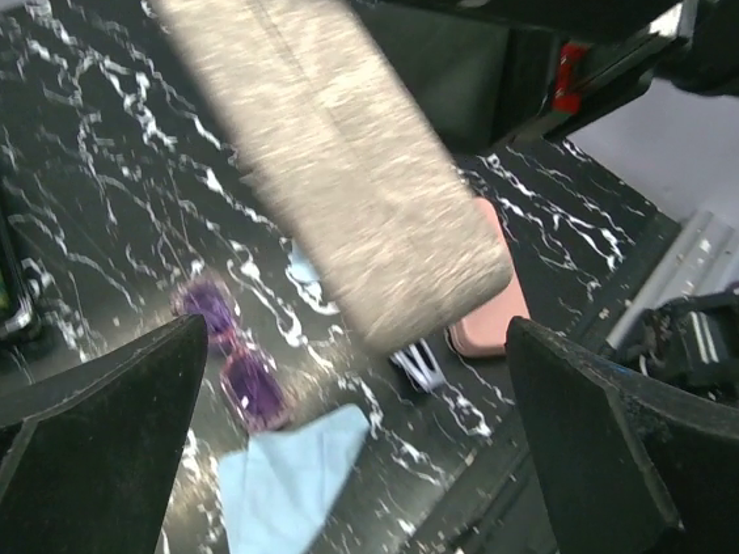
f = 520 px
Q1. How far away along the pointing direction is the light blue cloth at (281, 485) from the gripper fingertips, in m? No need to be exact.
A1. 0.04

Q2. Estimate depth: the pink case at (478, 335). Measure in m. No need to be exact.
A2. 0.45

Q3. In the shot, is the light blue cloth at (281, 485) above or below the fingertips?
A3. below

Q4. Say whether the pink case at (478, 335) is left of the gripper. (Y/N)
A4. N

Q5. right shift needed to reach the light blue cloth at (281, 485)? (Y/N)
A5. N

